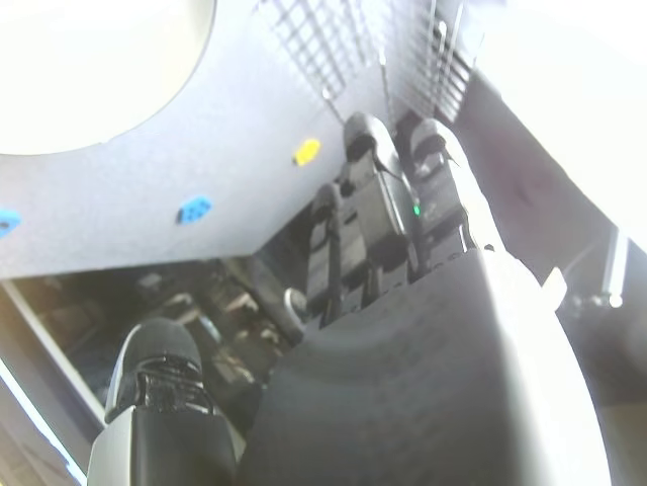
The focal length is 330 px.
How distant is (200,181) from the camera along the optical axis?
1.555 ft

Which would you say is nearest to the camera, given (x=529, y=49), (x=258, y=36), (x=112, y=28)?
(x=112, y=28)

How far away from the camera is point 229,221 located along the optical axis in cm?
66.2

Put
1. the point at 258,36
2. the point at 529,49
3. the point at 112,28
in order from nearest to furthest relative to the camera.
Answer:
the point at 112,28
the point at 258,36
the point at 529,49

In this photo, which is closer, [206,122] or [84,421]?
[206,122]

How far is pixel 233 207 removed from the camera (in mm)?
621

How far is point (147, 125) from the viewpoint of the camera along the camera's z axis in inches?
12.65

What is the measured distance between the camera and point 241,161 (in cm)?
50.6

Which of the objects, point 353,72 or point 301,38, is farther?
point 353,72

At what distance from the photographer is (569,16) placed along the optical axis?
1.249 feet

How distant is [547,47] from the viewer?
43.4cm

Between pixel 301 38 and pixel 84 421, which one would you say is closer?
pixel 301 38

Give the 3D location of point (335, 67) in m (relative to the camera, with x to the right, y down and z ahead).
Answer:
(-0.015, -0.269, 0.468)

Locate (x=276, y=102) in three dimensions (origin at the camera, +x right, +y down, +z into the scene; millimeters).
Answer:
(-92, -207, 444)

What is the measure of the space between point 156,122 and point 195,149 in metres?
0.080

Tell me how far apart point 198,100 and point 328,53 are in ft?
0.612

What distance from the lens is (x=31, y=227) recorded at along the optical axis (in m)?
0.317

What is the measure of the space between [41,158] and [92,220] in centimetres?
12.0

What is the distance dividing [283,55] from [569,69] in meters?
0.378

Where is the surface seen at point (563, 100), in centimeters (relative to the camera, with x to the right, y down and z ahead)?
(32.5, -23.5, 49.2)

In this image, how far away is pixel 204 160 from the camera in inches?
17.34

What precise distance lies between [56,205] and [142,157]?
9.2 cm

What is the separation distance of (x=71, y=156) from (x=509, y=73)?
0.578 meters
